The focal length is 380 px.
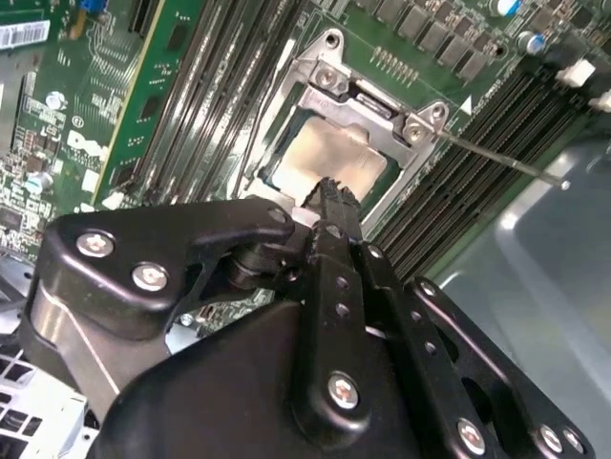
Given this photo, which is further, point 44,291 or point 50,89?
point 50,89

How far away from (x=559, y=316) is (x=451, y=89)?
0.337ft

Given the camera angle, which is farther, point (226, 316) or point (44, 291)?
point (226, 316)

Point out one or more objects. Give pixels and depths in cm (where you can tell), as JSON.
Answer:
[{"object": "thin wire locking lever", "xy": [501, 160]}, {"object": "cpu cover", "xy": [368, 103], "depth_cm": 16.1}]

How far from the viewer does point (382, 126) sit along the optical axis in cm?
16.5

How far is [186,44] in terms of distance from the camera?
14.8 centimetres

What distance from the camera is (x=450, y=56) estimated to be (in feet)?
0.490

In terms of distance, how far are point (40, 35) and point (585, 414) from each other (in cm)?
22.0

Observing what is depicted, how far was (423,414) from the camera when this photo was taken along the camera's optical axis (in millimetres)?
70

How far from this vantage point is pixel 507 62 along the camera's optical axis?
157 mm

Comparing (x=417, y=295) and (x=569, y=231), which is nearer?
(x=417, y=295)

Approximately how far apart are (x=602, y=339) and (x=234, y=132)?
16.5 centimetres

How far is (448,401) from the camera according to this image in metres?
0.071

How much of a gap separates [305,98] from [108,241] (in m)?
0.112

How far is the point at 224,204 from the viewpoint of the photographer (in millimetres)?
104

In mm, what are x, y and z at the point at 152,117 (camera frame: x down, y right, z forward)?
(-46, -63, 158)

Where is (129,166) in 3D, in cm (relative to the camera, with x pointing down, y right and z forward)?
(-2.7, -7.7, 16.6)

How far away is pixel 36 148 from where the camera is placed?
0.590ft
